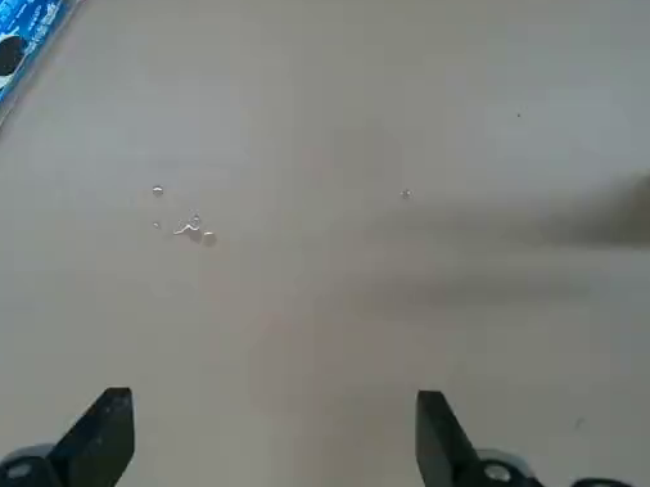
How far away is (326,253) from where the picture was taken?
0.609m

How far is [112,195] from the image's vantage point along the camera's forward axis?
0.589 metres

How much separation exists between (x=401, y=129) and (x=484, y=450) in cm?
41.9

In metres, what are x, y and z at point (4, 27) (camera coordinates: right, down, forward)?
(-0.333, -0.225, 0.497)

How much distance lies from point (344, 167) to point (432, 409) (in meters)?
0.483

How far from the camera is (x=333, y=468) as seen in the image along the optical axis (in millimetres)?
650

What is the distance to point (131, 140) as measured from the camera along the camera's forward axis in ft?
1.904

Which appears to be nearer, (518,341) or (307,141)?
(307,141)

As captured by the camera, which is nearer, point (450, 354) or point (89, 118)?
point (89, 118)

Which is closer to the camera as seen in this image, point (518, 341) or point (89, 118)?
point (89, 118)

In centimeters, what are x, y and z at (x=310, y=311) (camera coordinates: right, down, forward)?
(-1.9, 8.4, 61.8)

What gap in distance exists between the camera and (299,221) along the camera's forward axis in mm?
602

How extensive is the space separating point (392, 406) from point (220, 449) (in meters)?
0.228

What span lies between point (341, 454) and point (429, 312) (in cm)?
21.7

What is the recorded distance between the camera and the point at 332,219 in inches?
23.74

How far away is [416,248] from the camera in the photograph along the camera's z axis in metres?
0.612

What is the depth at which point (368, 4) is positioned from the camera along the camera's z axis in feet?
1.866

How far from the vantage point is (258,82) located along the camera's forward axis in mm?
577

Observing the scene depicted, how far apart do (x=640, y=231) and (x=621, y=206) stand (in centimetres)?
4.1

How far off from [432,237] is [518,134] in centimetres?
15.7

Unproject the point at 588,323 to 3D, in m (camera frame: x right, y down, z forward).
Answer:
(0.328, 0.099, 0.633)
